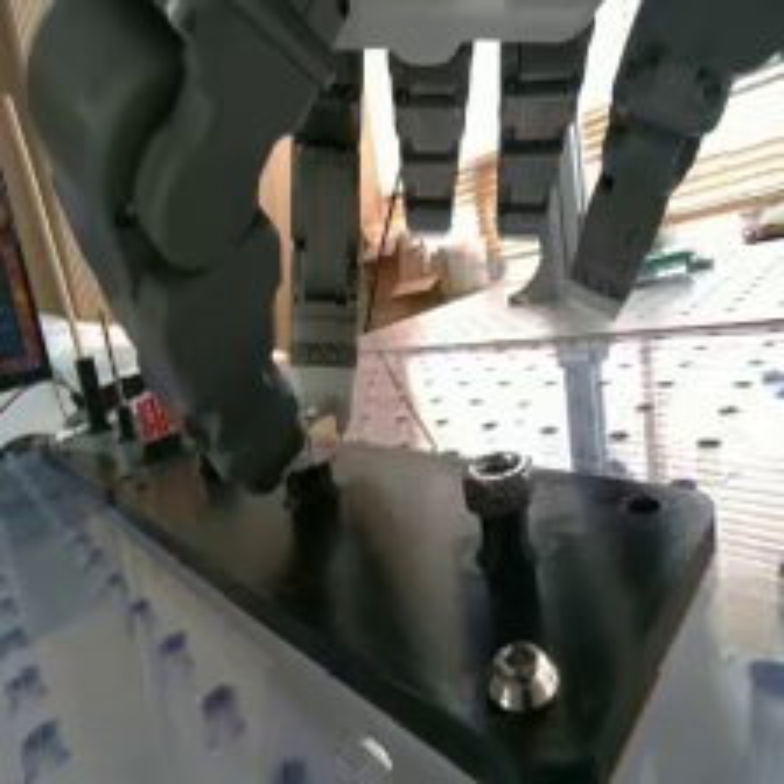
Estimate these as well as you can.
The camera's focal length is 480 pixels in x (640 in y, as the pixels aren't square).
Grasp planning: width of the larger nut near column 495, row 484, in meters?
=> Around 0.012 meters, I'd say.
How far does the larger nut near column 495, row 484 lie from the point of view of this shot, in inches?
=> 3.4 inches, roughly.
